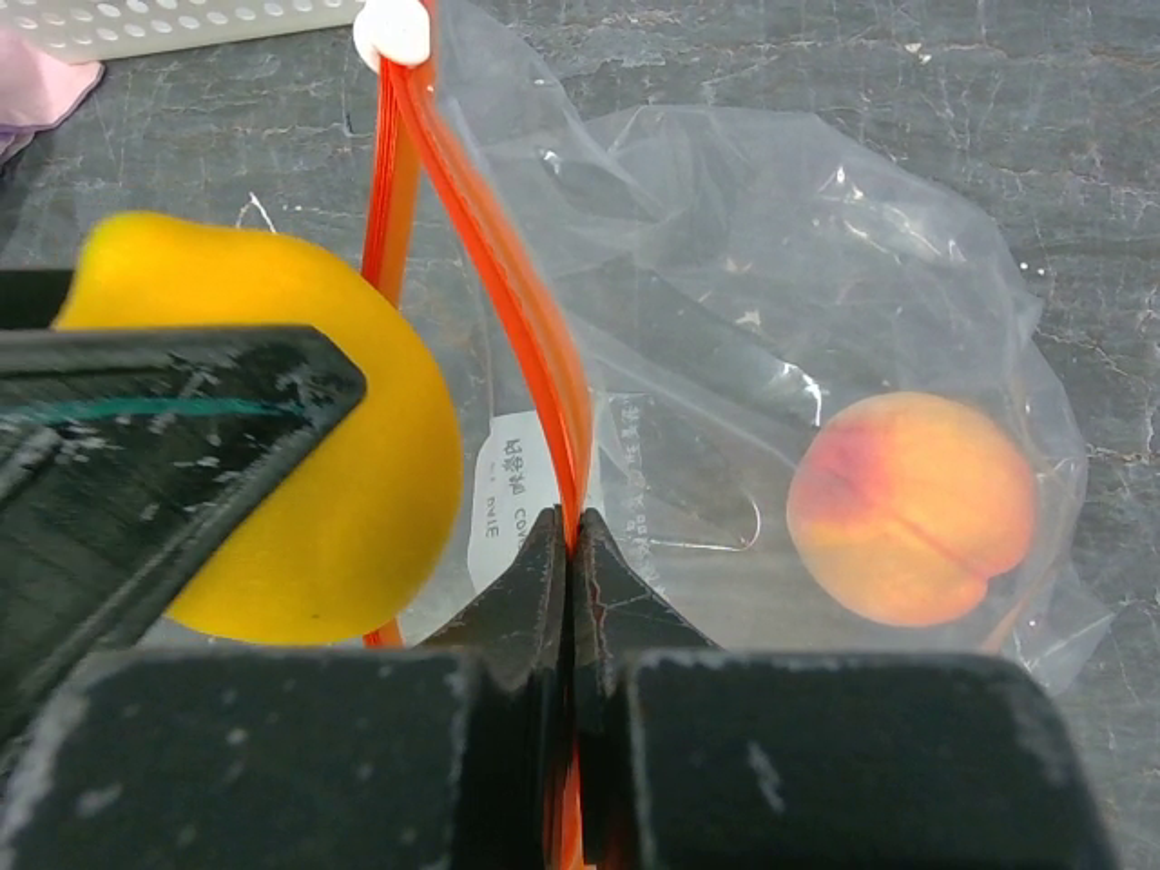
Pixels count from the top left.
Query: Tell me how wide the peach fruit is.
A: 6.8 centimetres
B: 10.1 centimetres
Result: B
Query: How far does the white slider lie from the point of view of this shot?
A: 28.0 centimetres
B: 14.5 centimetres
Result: B
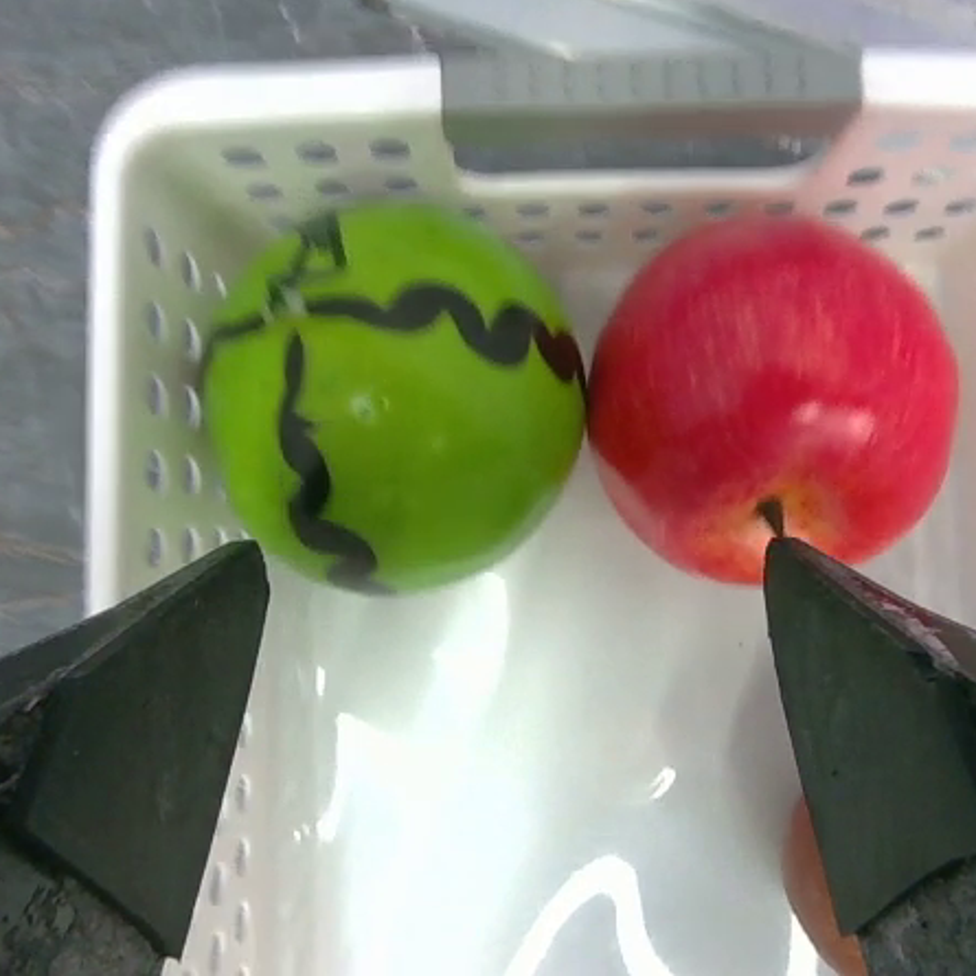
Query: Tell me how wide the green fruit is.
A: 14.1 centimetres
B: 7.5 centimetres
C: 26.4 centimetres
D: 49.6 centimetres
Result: B
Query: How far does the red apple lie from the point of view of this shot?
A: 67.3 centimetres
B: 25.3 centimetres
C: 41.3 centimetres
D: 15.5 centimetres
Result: D
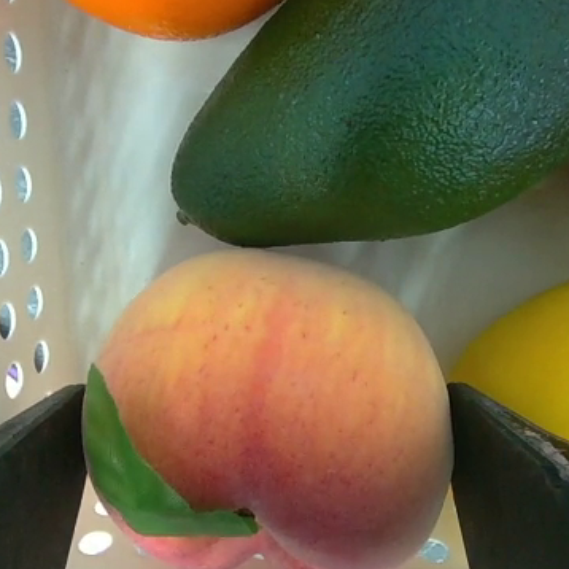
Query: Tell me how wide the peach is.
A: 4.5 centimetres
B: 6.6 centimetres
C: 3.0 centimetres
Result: B
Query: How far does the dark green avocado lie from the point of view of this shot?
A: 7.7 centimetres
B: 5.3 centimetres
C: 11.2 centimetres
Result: C
